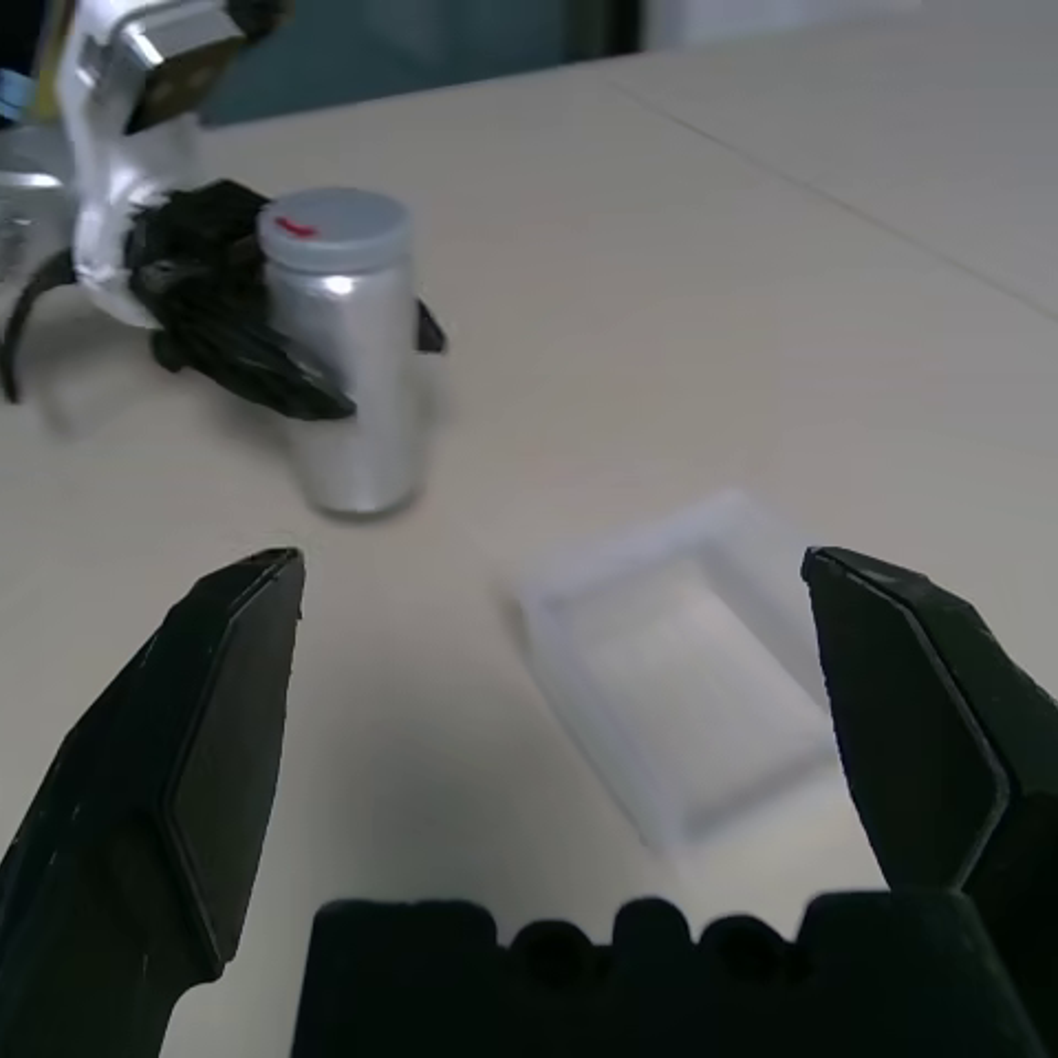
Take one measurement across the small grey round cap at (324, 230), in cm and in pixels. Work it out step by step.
Actual span ≈ 5.5 cm
Edges: (261, 230), (411, 230)
Span in pixels = 411 - 261 = 150 px
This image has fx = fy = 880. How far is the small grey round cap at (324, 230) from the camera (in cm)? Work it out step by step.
Distance = focal length * actual span / span in pixels = 880 * 5.5 / 150 = 32.3 cm
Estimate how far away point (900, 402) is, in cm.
44.3
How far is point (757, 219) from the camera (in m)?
0.609
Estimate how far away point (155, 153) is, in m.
0.356
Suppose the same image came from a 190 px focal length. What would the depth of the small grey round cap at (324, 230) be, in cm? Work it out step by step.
Distance = focal length * actual span / span in pixels = 190 * 5.5 / 150 = 7.0 cm
